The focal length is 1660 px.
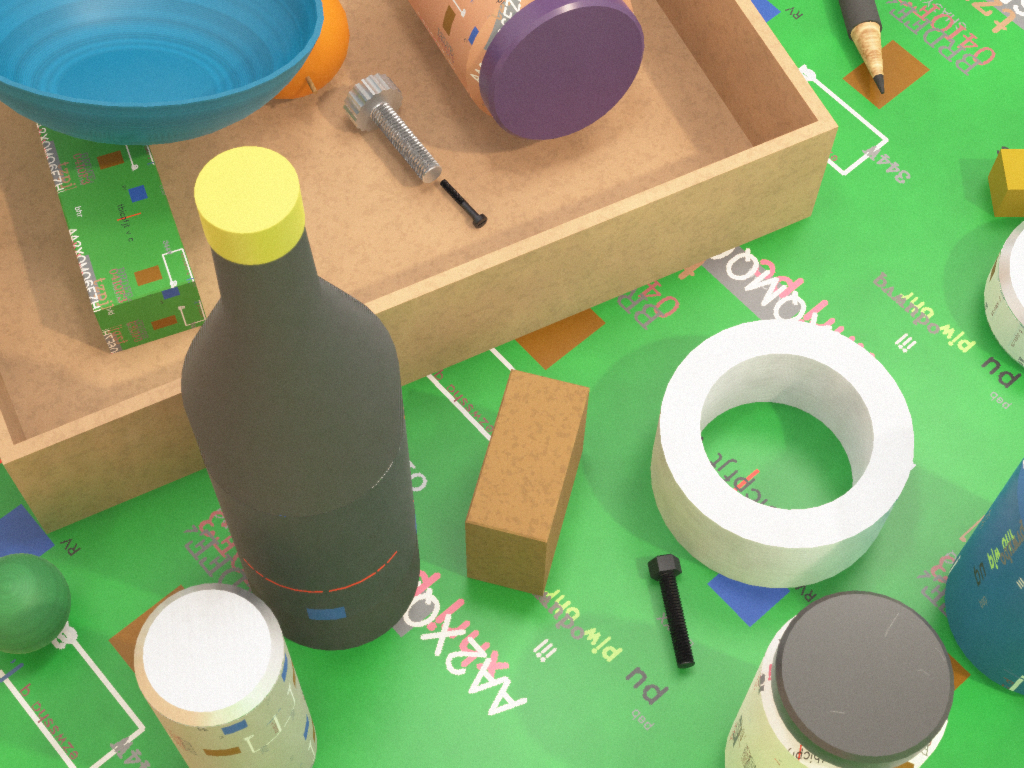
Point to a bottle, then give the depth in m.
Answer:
(299, 417), 0.545 m

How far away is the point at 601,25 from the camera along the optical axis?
77.0 cm

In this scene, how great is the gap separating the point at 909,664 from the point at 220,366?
0.863ft

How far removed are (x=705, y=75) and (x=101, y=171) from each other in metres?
0.31

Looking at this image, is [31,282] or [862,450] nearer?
[862,450]

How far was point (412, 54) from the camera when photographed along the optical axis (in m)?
0.87

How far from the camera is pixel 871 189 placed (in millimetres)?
840

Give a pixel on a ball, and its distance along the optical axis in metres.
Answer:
(31, 603), 0.693 metres

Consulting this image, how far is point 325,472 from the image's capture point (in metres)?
0.56

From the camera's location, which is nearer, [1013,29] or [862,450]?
[862,450]

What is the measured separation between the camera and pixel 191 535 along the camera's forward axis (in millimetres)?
749

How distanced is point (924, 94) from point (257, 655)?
485 mm

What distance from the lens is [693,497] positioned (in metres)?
0.71

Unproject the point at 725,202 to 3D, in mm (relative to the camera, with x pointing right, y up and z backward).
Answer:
(100, 85, -778)

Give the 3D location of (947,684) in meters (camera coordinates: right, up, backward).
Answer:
(0.154, -0.106, -0.586)

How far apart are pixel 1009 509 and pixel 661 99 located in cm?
31.7

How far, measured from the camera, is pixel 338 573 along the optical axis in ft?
2.12

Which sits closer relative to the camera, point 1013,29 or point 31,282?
point 31,282

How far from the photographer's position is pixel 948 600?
2.382ft
